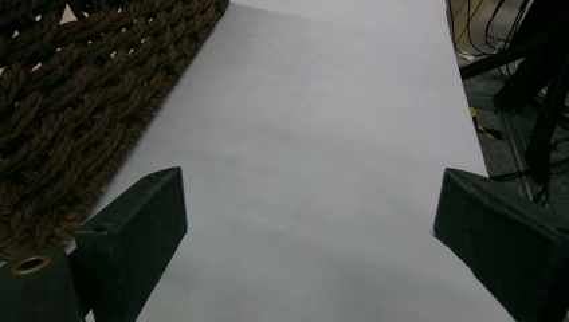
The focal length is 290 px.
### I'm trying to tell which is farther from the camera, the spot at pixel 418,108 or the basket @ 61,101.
the spot at pixel 418,108

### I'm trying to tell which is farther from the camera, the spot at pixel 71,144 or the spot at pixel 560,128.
the spot at pixel 560,128

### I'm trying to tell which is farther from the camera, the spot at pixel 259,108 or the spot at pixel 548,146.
the spot at pixel 548,146

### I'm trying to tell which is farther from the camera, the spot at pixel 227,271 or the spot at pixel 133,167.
the spot at pixel 133,167

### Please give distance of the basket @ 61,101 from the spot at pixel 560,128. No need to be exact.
66 in

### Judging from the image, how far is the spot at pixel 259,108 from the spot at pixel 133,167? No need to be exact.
4 in

